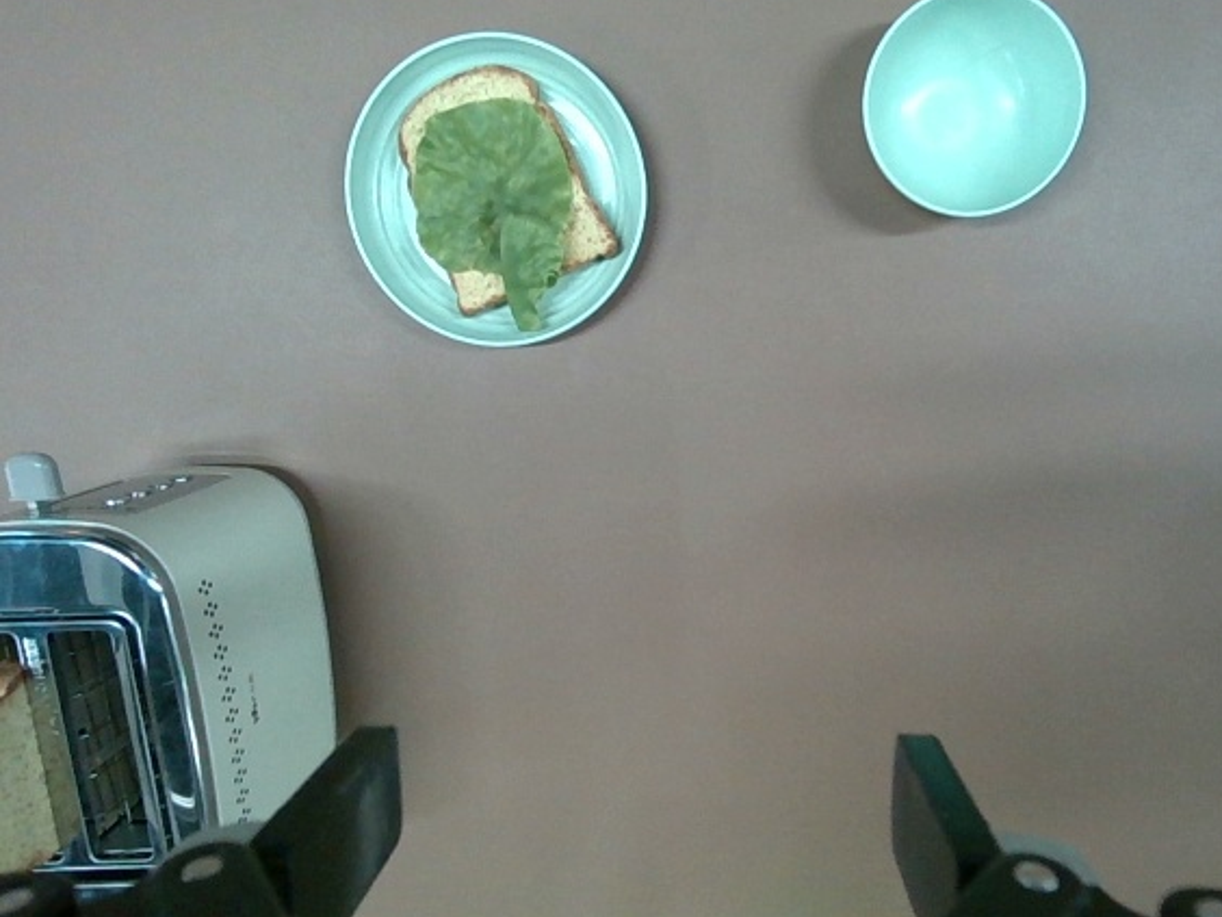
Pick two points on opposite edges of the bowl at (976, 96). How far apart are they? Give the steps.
Actual span: about 13.4 cm
Edge pixels: (863, 99), (1084, 99)
Span in the image = 1084 - 863 = 221 px
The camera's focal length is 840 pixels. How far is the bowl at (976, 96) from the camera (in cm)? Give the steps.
Depth = focal length * actual span / span in the image = 840 * 13.4 / 221 = 50.9 cm
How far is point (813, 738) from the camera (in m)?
0.644
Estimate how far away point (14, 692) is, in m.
0.463
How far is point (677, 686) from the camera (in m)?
0.638
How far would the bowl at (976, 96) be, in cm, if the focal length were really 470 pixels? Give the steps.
Depth = focal length * actual span / span in the image = 470 * 13.4 / 221 = 28.5 cm
